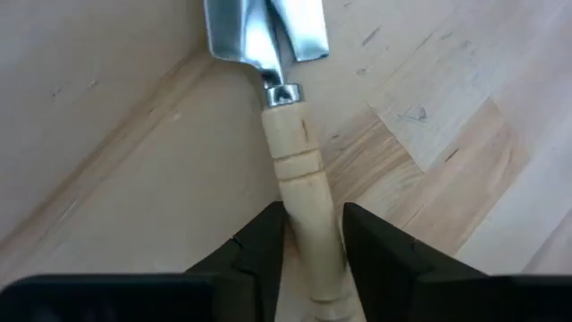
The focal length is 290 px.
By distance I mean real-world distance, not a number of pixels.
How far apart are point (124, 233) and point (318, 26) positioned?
0.100 meters

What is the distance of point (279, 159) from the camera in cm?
9.3

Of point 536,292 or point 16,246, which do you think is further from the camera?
point 16,246

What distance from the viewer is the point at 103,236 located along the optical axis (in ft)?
0.336

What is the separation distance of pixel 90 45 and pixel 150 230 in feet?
0.220

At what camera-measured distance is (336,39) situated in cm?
10.8

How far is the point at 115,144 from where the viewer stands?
0.332 feet

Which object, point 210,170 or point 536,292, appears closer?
point 536,292

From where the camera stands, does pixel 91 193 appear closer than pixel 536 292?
No

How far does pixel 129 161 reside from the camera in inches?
4.04

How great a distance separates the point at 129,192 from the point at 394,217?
103mm

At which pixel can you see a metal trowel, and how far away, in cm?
[288,134], 9.1 cm

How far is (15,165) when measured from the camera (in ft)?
0.310

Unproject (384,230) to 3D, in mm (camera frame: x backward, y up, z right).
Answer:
(-80, -18, 27)

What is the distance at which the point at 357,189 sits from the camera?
115mm

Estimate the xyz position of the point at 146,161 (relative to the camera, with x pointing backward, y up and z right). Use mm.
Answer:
(-104, 1, -51)

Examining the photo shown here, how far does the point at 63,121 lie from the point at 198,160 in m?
0.046

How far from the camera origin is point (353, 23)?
0.109 m
